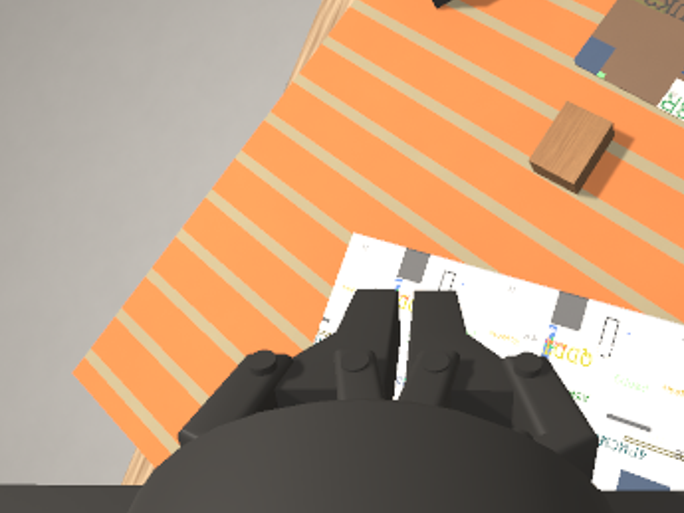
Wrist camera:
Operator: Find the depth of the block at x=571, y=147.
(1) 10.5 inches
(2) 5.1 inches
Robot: 1
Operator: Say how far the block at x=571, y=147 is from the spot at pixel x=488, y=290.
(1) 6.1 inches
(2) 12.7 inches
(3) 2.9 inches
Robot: 3
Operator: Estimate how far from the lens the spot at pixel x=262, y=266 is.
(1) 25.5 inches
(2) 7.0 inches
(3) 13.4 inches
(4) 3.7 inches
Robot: 3
